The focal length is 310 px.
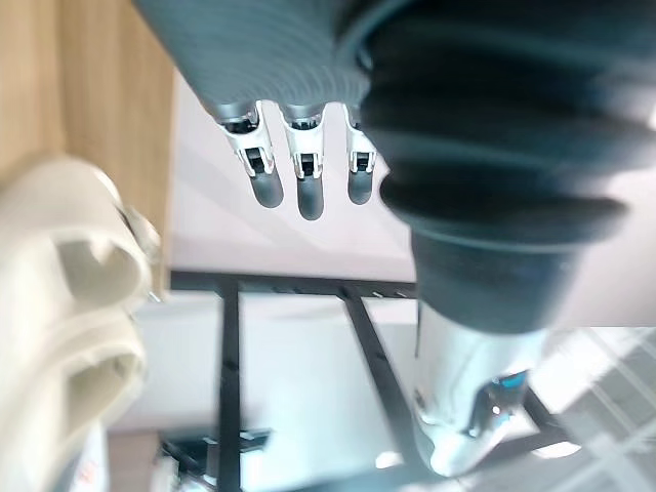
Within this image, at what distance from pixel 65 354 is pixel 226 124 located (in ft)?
0.614

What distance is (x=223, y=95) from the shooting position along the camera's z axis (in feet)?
0.279

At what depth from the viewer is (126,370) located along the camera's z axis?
0.232 metres

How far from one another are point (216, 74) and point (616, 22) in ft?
0.251

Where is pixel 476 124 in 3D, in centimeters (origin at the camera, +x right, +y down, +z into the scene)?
(2.1, -1.9, 4.6)

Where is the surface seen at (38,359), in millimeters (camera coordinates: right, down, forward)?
(-171, 60, 175)

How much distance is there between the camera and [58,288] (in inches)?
7.33

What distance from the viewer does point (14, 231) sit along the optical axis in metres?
0.139

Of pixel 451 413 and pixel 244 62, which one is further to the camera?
pixel 451 413

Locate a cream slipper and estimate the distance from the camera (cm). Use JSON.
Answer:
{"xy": [60, 327], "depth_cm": 19.3}

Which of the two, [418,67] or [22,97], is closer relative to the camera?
[418,67]

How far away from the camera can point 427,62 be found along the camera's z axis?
4.4 cm

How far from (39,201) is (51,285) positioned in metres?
0.051

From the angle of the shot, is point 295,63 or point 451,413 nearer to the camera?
point 295,63

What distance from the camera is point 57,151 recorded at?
217 mm

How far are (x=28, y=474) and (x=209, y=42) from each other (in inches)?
9.36

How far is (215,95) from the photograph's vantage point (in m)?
0.085

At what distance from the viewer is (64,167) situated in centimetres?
18.4
